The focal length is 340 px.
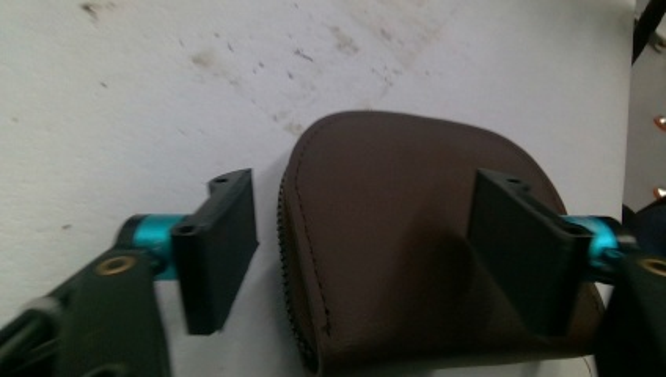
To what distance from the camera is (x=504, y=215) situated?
84mm

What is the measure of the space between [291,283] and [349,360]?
0.02m

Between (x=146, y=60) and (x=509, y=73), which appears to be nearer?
(x=146, y=60)

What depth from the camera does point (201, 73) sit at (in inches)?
5.69

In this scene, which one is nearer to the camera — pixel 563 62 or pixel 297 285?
pixel 297 285

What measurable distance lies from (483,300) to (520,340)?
0.045 ft

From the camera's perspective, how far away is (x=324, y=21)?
0.19 m

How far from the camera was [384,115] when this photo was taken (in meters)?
0.15

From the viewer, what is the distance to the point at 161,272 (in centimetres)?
7.1

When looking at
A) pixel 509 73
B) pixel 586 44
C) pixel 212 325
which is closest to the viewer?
pixel 212 325

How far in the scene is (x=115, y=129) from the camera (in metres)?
0.12

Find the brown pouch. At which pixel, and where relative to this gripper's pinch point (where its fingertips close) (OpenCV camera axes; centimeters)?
(409, 236), offset (1.4, 0.7, -0.8)

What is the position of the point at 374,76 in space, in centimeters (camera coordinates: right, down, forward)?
(2.1, -5.9, 17.7)

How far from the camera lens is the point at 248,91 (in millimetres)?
147

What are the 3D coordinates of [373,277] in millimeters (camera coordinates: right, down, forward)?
(11, 24, 93)

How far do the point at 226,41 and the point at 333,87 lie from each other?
5.4 centimetres

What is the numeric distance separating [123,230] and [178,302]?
2.4 cm

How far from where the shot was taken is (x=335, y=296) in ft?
0.28
